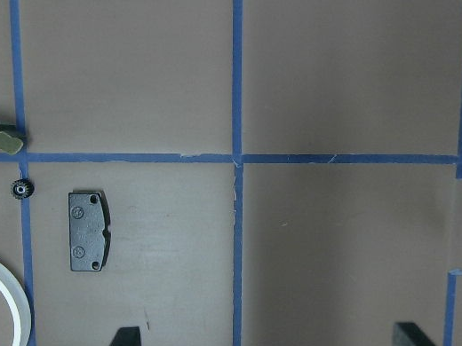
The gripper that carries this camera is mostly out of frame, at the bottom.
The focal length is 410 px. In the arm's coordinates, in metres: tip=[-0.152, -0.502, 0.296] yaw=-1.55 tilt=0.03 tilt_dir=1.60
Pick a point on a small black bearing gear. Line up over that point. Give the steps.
Small black bearing gear: at (22, 188)
Going straight down, the gripper lands at: (251, 208)
Offset right in the picture ≈ -0.253 m
Offset up in the picture ≈ 0.025 m
Picture right, in the arm's axes = (cos(yaw), sin(yaw)) = (cos(-1.55), sin(-1.55)) = (0.021, -1.000)
Picture up, in the arm's axes = (-sin(yaw), cos(yaw)) = (1.000, 0.021)
Move = offset right × picture right + offset up × picture up = -0.253 × (0.021, -1.000) + 0.025 × (1.000, 0.021) = (0.020, 0.254) m
New position = tip + move = (-0.152, -0.502) + (0.020, 0.254) = (-0.132, -0.248) m
Length of the move = √(0.020² + 0.254²) = 0.255 m
Already lined up (within 0.02 m)? 0.255 ≥ 0.02, so no
